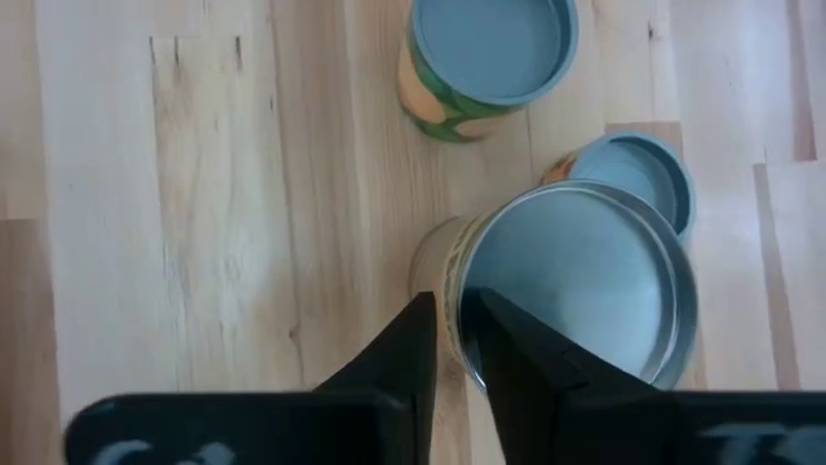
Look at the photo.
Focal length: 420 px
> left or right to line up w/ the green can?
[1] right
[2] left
[1]
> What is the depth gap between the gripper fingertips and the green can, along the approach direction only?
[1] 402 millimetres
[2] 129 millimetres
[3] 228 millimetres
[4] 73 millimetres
[4]
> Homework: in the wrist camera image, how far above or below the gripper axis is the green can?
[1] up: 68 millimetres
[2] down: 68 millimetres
[1]
